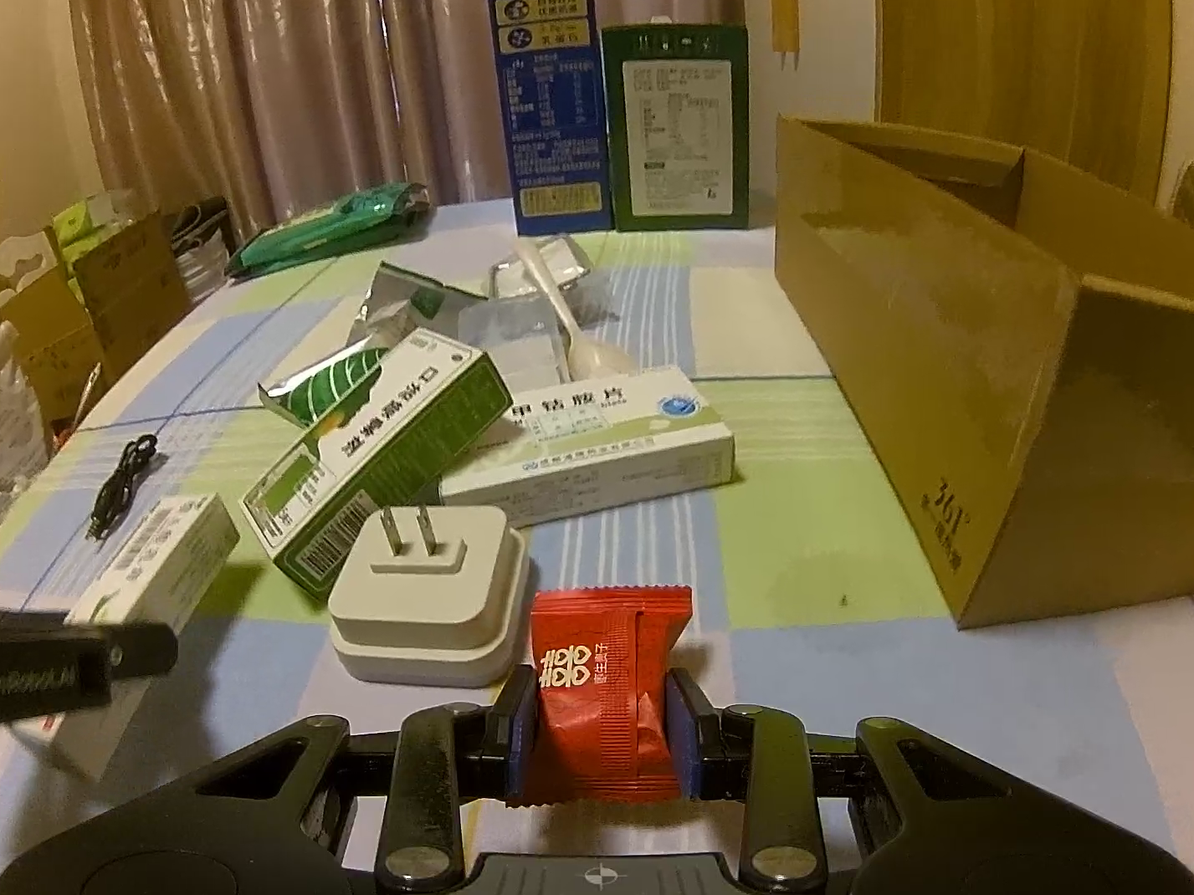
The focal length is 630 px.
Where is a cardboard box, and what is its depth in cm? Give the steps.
Location: (585, 447)
Edges: (447, 475), (720, 417)
Span in pixels = √((720 - 447)² + (475 - 417)²) = 279 px
True span ≈ 11.5 cm
Distance = focal length × true span / span in pixels = 630 × 11.5 / 279 = 26.0 cm
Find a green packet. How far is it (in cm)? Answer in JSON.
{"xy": [376, 216], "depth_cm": 54.9}
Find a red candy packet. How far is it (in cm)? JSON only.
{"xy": [599, 642], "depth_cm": 13.7}
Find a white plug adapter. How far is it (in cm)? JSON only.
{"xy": [427, 594], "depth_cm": 19.1}
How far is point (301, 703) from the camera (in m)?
0.195
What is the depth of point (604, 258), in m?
0.483
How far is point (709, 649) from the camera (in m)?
0.202
